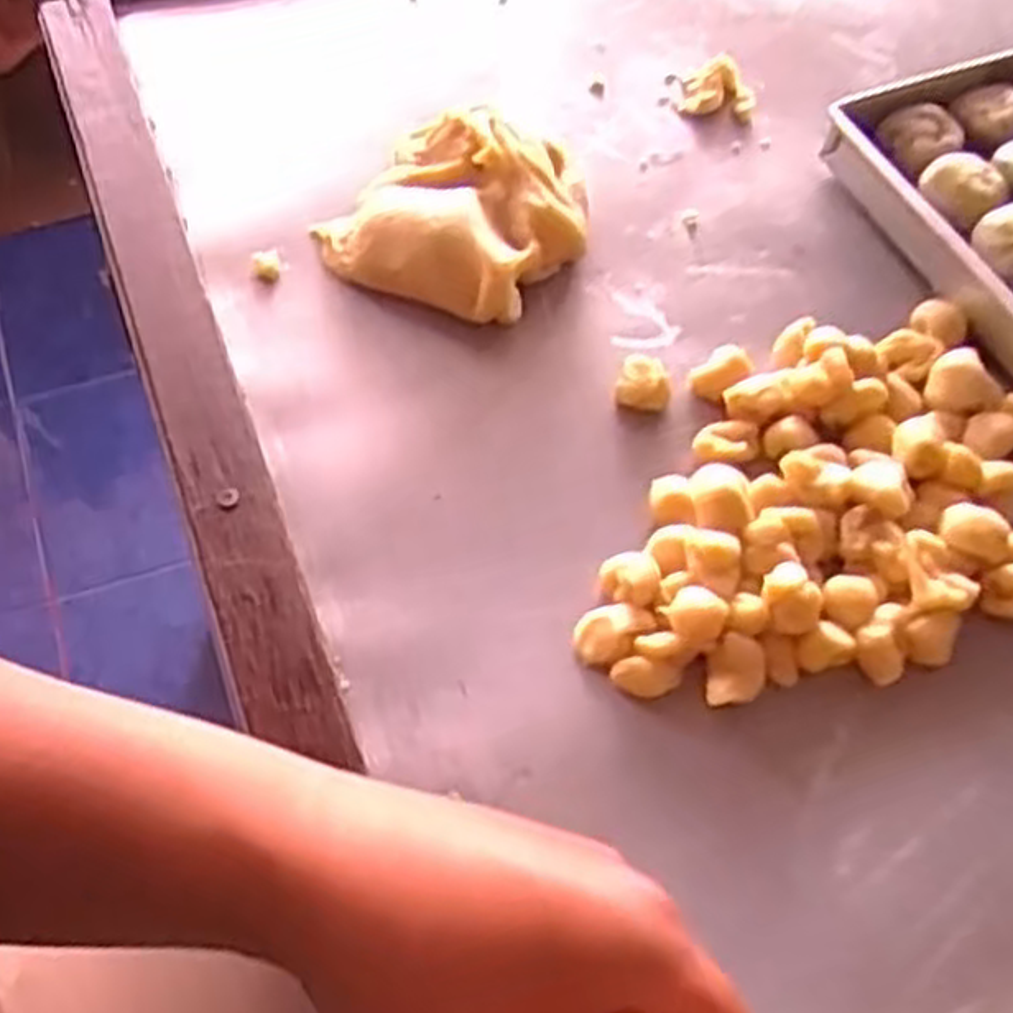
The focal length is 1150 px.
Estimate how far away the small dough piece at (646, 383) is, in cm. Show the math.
Edge pixels: (642, 354), (642, 413)
Actual size ≈ 2.6 cm
Size in the image = 413 − 354 = 59 px
Depth = focal length × actual size ÷ size in the image = 1150 × 2.6 ÷ 59 = 50.7 cm
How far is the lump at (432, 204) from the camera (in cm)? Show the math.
Edge pixels: (389, 295), (551, 140)
Actual size ≈ 10.7 cm
Size in the image = √((551 − 389)² + (295 − 140)²) = 224 px
Depth = focal length × actual size ÷ size in the image = 1150 × 10.7 ÷ 224 = 54.9 cm
